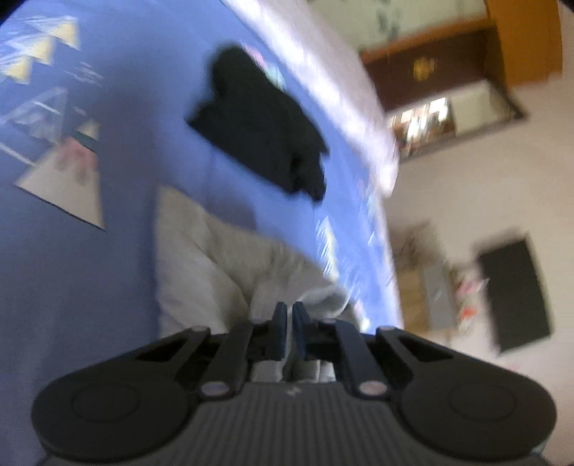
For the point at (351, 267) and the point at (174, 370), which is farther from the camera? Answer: the point at (351, 267)
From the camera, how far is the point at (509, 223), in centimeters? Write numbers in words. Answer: one hundred fifty centimetres
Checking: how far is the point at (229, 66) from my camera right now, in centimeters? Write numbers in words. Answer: thirty-four centimetres
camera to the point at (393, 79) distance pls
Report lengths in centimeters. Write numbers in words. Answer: two hundred twelve centimetres
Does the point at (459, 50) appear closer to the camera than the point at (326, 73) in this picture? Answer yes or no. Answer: no
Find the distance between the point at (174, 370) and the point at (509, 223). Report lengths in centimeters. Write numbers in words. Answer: two hundred nineteen centimetres
